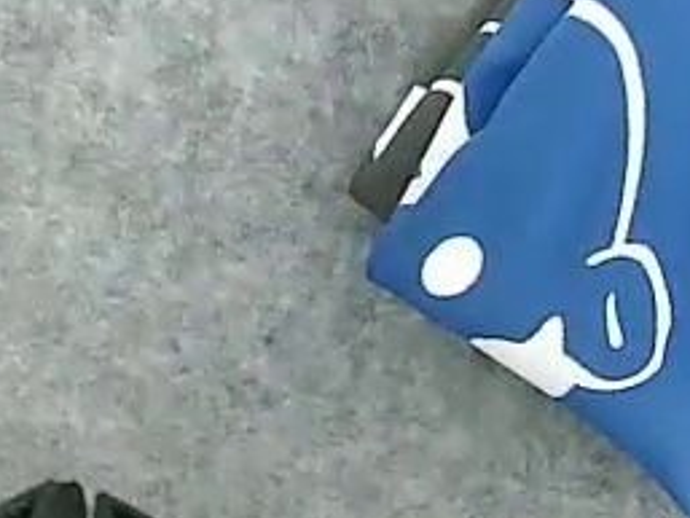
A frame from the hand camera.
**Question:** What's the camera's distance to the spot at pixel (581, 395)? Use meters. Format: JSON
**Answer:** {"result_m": 0.238}

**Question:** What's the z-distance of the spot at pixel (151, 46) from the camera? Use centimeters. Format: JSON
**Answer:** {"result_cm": 23.7}

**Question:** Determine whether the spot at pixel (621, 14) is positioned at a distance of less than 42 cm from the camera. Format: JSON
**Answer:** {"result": true}

